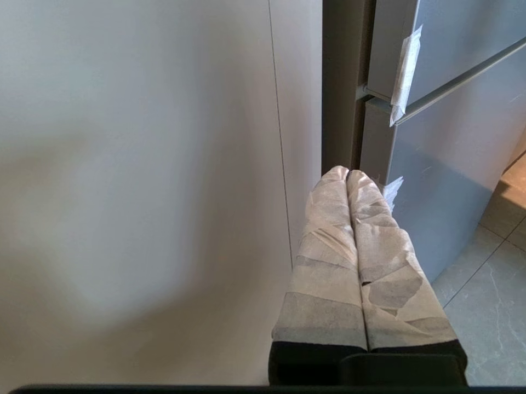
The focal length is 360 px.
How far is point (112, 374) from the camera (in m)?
0.437
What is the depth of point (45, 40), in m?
0.222
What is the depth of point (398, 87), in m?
0.395
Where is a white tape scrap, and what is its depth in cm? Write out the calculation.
Location: (410, 44)
Edges: (395, 122), (414, 31)
Apparent span = √((414 − 395)² + (122 − 31)²) = 93 px
Actual span ≈ 10.0 cm
Distance from the camera = focal length × actual span ÷ apparent span = 360 × 10.0 ÷ 93 = 38.7 cm
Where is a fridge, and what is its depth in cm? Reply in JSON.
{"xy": [447, 69], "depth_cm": 45.7}
